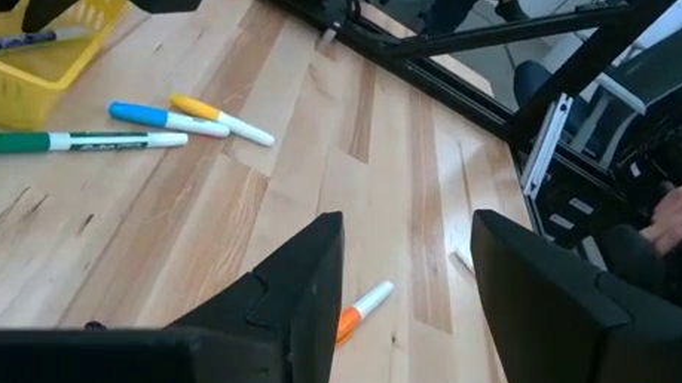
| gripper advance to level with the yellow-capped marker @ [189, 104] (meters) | 0.270 |
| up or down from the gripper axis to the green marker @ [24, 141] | down |
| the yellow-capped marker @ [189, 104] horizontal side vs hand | left |
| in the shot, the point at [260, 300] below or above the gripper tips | below |
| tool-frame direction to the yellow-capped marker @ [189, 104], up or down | down |
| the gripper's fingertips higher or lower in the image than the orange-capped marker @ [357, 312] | higher |
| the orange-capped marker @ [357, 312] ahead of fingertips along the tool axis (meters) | 0.177 |
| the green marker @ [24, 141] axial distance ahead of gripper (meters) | 0.168 |
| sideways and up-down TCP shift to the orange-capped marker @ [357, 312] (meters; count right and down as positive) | -0.019, +0.162 |
